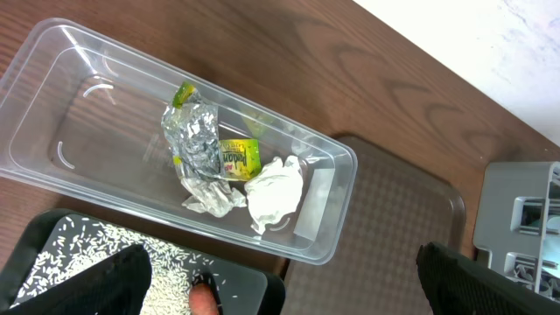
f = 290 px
Where should a robot be, right or left of the silver foil at [189, 122], to pull it away from the side edge of the picture it's nearest?
Right
If you kept only the pixel columns with index above width / 2, would the silver foil at [189, 122] still be visible?
No
